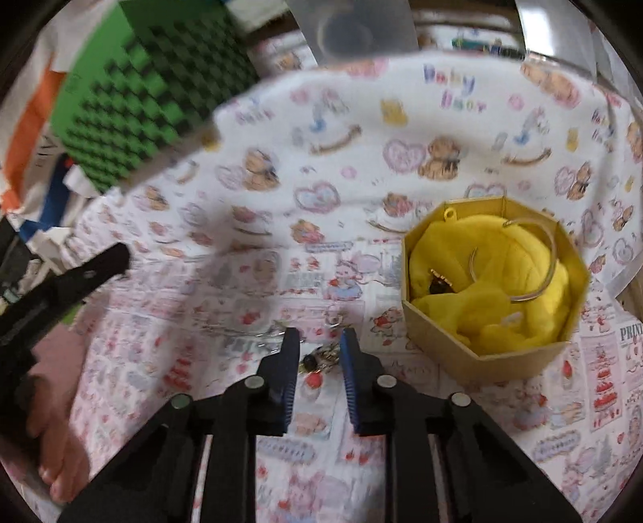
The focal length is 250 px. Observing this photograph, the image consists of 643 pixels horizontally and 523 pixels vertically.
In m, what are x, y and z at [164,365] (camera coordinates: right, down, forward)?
(-0.147, 0.089, 0.187)

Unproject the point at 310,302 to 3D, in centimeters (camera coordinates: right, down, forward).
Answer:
(-0.7, 2.4, 18.7)

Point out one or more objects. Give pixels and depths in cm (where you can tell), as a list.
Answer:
- thin bangle (549,263)
- yellow octagonal box (488,355): 8.1 cm

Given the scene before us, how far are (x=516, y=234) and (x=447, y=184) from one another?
6.2 cm

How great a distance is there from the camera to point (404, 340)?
0.146 metres

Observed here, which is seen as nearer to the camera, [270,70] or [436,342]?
[436,342]

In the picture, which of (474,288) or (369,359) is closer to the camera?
(369,359)

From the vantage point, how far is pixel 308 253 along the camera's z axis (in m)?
0.218

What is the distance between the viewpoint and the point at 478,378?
0.097 m

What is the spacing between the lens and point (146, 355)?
7.89 inches

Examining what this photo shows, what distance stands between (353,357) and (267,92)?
158 mm

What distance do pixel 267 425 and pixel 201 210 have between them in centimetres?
20.9

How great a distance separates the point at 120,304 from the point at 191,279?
0.174 m

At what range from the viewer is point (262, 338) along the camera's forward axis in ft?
0.587

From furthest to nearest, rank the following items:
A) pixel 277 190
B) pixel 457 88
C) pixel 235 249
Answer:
1. pixel 235 249
2. pixel 277 190
3. pixel 457 88

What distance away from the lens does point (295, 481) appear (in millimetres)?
104

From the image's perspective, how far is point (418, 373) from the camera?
0.418 ft

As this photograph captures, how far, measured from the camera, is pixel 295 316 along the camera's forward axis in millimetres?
183
